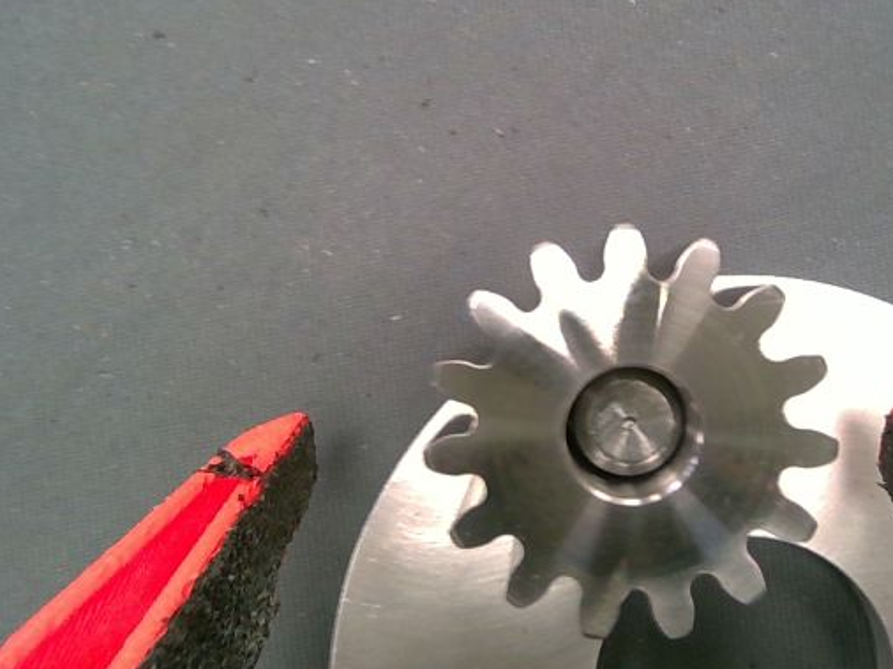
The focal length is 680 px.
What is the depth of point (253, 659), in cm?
7.9
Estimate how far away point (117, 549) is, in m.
0.068
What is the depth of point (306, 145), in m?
0.123
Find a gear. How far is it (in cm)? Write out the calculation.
Location: (630, 442)
Opposite edges: (609, 631), (652, 275)
Size in the image = √((652 − 609)² + (631 − 275)²) = 359 px
Actual size ≈ 4.4 cm
Distance = focal length × actual size ÷ size in the image = 680 × 4.4 ÷ 359 = 8.3 cm
